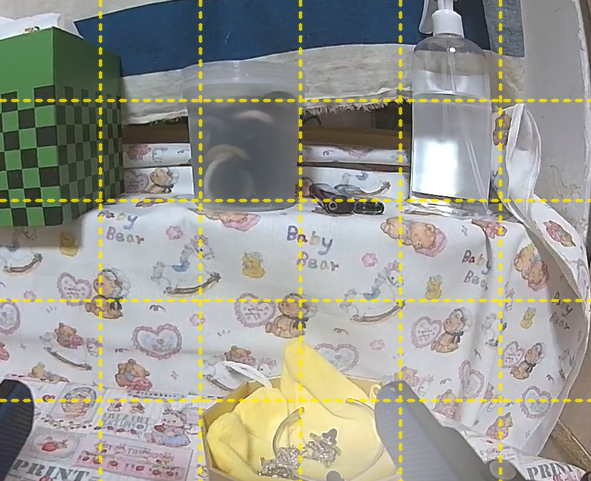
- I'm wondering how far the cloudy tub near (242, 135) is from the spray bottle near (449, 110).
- About 17.2 centimetres.
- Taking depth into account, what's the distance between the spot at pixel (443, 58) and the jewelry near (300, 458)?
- About 30.9 centimetres.
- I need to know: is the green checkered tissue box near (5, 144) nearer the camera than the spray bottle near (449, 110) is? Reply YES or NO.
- YES.
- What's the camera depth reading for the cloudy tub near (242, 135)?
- About 26.8 centimetres.
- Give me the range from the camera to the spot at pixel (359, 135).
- About 39.7 centimetres.
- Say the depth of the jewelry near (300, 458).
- About 21.0 centimetres.
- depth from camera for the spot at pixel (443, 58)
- About 29.6 centimetres.
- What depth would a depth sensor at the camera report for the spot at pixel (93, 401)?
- About 25.9 centimetres.
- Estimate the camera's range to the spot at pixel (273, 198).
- About 28.6 centimetres.
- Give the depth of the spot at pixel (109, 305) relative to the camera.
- About 26.3 centimetres.
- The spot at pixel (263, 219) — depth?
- About 26.5 centimetres.
